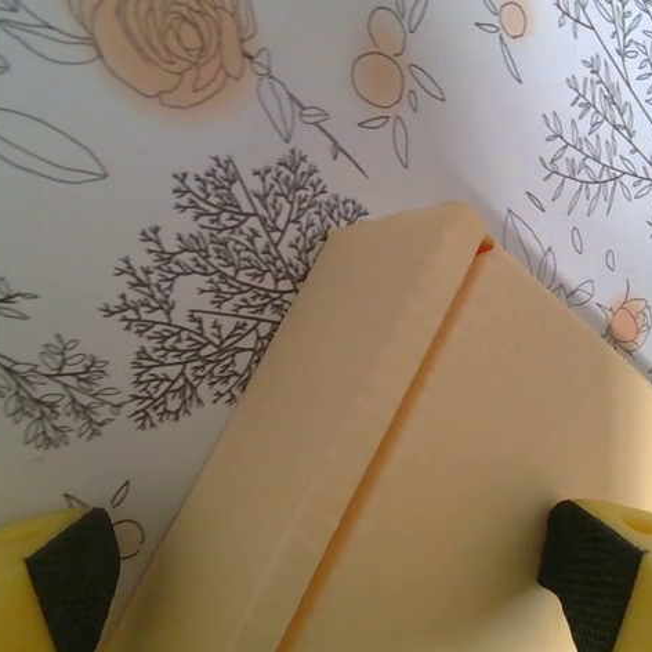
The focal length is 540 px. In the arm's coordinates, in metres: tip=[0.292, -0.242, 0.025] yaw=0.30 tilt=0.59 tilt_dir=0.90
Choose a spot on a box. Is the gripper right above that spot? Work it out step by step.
Box: at (521, 413)
Spot straight below the gripper: (328, 529)
Gap right in the image ≈ 0.028 m
Gap up in the image ≈ 0.021 m
Image right, in the arm's axes = (cos(yaw), sin(yaw)) = (cos(0.30), sin(0.30)) = (0.955, 0.296)
Image up, in the arm's axes = (-sin(yaw), cos(yaw)) = (-0.296, 0.955)
Move = gap right × image right + gap up × image up = 0.028 × (0.955, 0.296) + 0.021 × (-0.296, 0.955) = (0.021, 0.028) m
Goal = tip + move = (0.292, -0.242) + (0.021, 0.028) = (0.313, -0.214) m
Length of the move = √(0.021² + 0.028²) = 0.035 m
Lined up (within 0.02 m)? 0.035 ≥ 0.02, so no
